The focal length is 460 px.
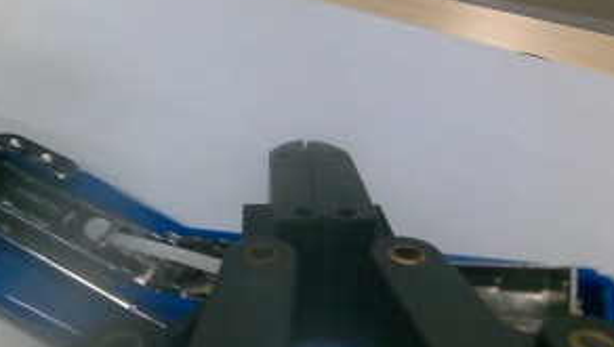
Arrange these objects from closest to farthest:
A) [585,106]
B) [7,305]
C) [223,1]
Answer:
[7,305]
[585,106]
[223,1]

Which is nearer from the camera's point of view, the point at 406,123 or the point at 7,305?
the point at 7,305

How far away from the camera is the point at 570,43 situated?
346 mm

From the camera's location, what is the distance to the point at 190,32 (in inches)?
10.67

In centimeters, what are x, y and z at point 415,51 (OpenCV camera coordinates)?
(6.5, -7.4, 27.9)

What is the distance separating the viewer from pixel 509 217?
19.5 cm

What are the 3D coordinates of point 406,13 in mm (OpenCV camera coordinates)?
(77, -124, 357)

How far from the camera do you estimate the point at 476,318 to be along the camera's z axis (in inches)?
2.24

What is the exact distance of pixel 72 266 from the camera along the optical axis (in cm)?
13.3

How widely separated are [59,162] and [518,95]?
9.06 inches

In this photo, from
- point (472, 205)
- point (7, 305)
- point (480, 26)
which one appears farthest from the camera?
point (480, 26)

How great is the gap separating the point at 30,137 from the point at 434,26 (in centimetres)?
28.4

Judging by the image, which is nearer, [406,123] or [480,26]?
[406,123]

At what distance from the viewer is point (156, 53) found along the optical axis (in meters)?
0.253

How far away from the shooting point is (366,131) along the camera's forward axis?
0.736 feet

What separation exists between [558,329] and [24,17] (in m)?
0.318

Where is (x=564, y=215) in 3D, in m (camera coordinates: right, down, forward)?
(0.106, 0.017, 0.200)

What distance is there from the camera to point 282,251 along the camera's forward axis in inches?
2.76

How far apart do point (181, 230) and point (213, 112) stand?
0.081m

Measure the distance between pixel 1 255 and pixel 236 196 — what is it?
0.086 metres

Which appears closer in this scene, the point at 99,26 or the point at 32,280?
the point at 32,280

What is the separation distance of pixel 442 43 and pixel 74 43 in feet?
0.732

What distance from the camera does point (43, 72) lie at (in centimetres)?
23.2
